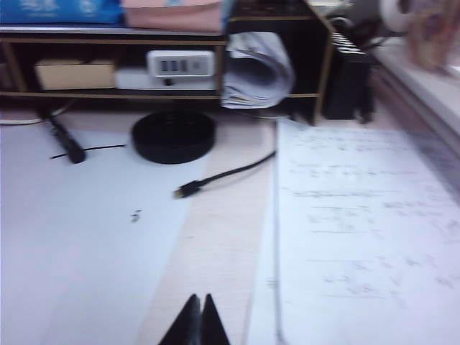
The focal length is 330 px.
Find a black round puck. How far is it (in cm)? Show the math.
Pixel: (167, 136)
Opposite edges: (132, 137), (214, 137)
Span in pixels = 214 - 132 = 82 px
Actual span ≈ 9.4 cm
Depth = focal length * actual span / span in pixels = 330 * 9.4 / 82 = 37.8 cm
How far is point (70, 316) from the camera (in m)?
0.219
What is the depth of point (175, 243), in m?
0.271
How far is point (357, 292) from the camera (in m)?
0.234
